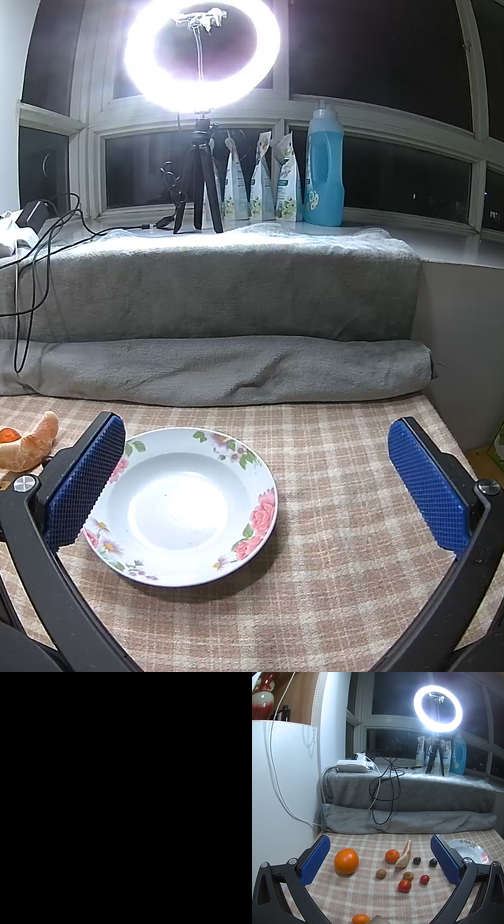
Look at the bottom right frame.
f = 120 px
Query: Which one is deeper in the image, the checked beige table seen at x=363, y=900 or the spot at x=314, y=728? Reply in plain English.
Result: It's the spot at x=314, y=728.
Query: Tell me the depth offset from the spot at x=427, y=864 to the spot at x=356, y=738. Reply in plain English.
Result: About 71.3 centimetres.
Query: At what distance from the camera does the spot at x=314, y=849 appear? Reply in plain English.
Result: Its depth is about 7.9 centimetres.
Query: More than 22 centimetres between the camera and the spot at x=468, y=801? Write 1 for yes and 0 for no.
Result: 1
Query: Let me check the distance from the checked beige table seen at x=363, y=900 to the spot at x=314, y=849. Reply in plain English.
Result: That's roughly 22.0 centimetres.
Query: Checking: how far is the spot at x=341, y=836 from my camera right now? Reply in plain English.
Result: About 40.1 centimetres.
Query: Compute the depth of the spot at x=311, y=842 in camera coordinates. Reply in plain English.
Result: Somewhere near 37.2 centimetres.
